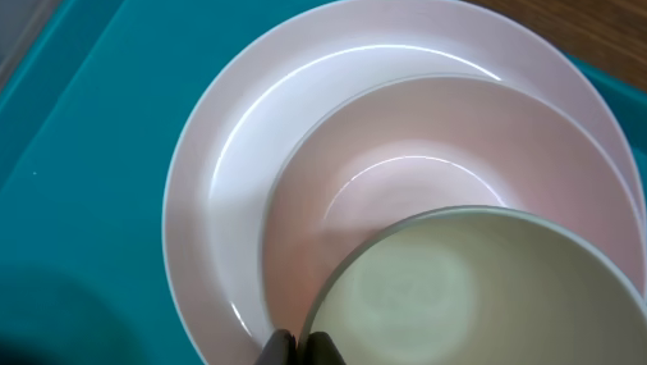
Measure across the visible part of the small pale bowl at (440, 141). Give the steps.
Real size ≈ 12.1 cm
Edge pixels: (267, 213), (621, 178)
Size in pixels = √((621 - 267)² + (213 - 178)²) = 356 px
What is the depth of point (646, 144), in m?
0.174
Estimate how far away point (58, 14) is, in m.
0.191
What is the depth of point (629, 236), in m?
0.138
